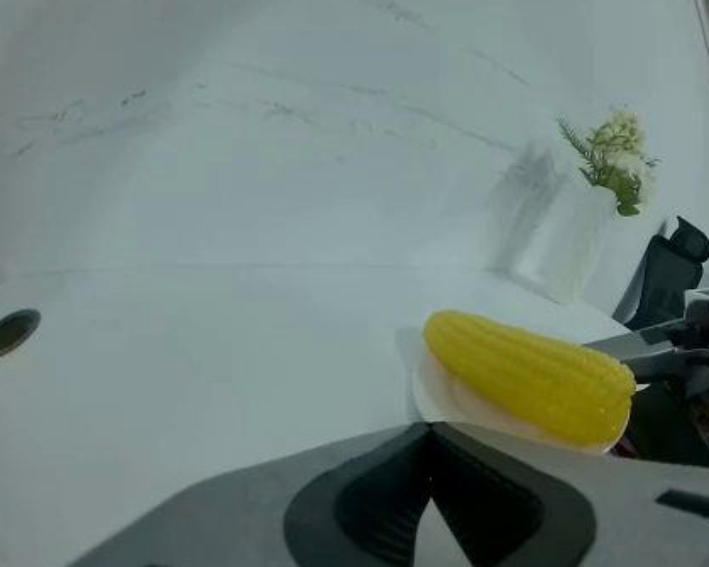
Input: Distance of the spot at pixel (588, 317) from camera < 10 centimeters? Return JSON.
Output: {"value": false}
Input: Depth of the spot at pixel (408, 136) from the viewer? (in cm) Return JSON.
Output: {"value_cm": 29.5}
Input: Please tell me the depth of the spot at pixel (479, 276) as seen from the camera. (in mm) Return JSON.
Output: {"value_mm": 393}
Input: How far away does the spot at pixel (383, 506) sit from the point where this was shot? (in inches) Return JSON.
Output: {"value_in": 2.7}
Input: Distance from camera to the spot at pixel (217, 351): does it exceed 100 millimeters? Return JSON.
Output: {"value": true}
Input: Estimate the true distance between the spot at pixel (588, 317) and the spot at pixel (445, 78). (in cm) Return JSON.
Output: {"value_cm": 42.8}
